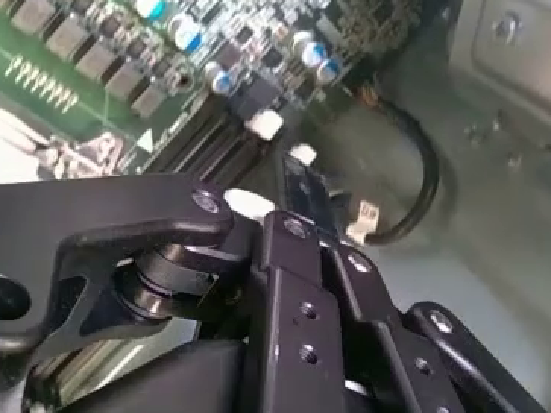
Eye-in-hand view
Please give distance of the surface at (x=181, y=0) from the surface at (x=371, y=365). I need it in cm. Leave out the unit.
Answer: 13
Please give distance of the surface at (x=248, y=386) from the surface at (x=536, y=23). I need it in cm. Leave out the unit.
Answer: 11
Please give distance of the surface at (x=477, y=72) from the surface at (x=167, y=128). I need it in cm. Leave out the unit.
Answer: 10
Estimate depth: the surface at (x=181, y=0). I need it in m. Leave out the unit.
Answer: 0.18
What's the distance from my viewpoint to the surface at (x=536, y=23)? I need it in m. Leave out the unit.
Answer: 0.14
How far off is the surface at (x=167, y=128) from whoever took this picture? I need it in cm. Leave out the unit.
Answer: 20
